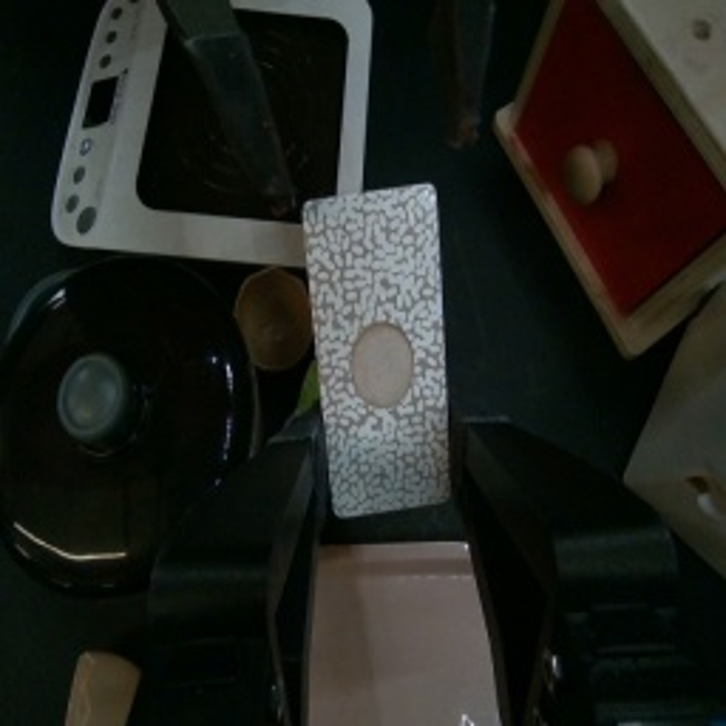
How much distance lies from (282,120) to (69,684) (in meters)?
0.248

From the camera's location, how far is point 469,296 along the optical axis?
0.275m

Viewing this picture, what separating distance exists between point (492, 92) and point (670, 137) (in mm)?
141

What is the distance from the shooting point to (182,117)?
0.869 feet

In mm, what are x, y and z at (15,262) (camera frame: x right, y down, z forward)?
(-208, -44, 262)

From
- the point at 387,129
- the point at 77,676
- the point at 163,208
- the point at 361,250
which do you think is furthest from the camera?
the point at 387,129

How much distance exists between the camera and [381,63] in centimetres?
32.1

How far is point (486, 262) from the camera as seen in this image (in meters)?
0.283

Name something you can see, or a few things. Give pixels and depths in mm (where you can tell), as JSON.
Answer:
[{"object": "black pot", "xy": [100, 421]}, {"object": "pink tray", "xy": [392, 630], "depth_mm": 223}, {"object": "speckled white rice packet", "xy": [378, 347], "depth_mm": 118}]

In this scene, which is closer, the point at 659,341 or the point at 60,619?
the point at 60,619

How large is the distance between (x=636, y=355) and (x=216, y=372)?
244 millimetres

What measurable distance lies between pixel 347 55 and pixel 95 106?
0.154 m

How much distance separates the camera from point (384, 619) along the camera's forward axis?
22.4cm

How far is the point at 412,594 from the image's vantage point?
0.750 feet

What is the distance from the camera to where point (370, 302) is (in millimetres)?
117

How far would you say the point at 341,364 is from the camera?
0.391ft

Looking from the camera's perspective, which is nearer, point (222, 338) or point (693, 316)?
point (222, 338)

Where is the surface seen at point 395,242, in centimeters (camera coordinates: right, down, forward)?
(0.8, -2.3, 11.5)
